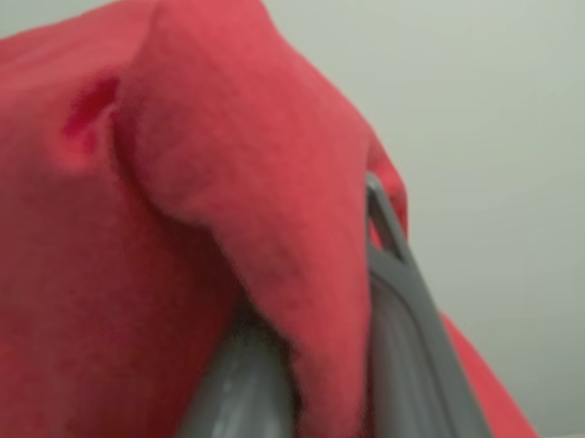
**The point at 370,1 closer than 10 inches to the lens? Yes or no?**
no

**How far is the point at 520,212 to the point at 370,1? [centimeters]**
about 44.3 centimeters

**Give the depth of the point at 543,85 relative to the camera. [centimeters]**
about 74.5 centimeters

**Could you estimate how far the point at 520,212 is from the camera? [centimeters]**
about 81.3 centimeters

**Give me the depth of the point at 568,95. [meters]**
about 0.769 meters

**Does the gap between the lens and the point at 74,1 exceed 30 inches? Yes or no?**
no

